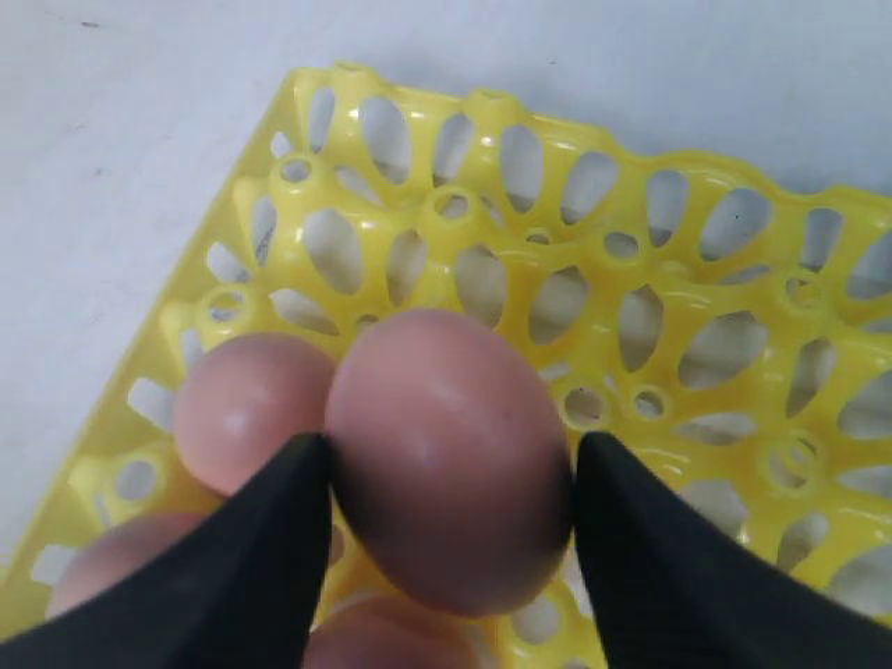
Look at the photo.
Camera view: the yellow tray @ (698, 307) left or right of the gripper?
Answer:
Right, judging by the image.
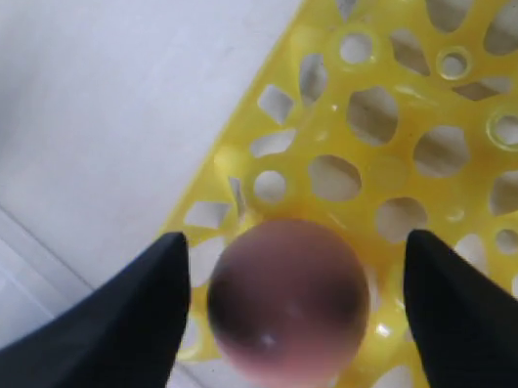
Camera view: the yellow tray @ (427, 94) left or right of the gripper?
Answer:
Right, judging by the image.
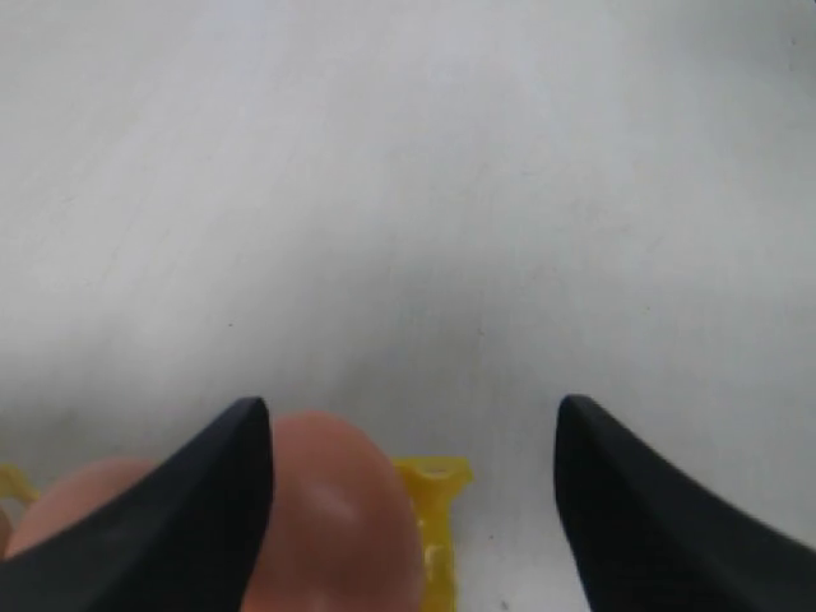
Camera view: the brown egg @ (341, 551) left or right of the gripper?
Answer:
Left, judging by the image.
